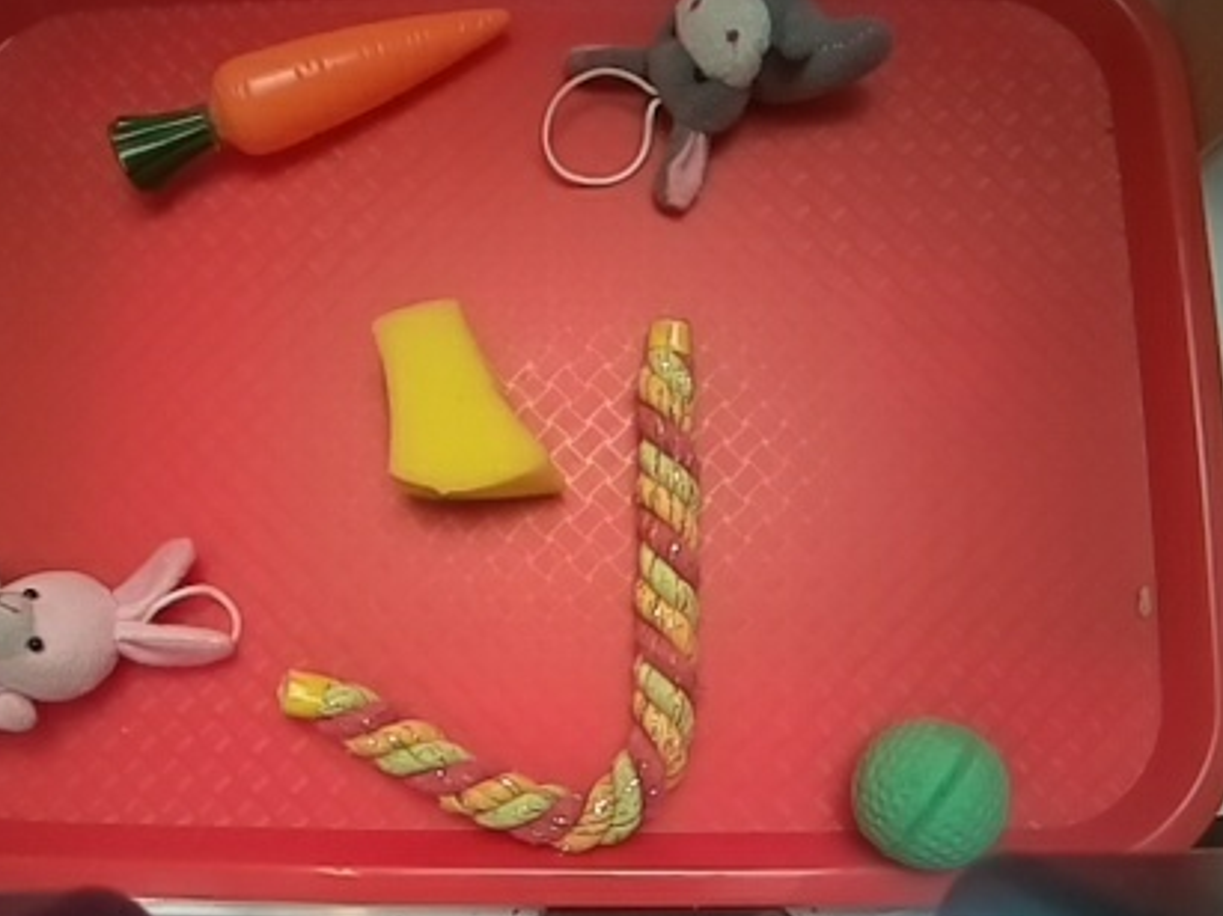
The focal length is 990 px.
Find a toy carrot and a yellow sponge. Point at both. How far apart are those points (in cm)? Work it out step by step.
Toy carrot: at (319, 84), depth ≈ 28.9 cm
Yellow sponge: at (453, 405), depth ≈ 26.7 cm
Offset in the image plane ≈ 11.0 cm
Depth offset = 28.9 - 26.7 = 2.2 cm
Total distance = √(offset in the image plane² + depth offset²) = √(11.0² + 2.2²) = 11.2 cm
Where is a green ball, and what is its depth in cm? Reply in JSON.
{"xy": [932, 789], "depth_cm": 25.6}
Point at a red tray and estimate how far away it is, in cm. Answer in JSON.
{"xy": [929, 227], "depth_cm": 29.7}
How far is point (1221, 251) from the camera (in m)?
0.298
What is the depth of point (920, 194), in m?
0.298
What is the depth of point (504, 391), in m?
0.296
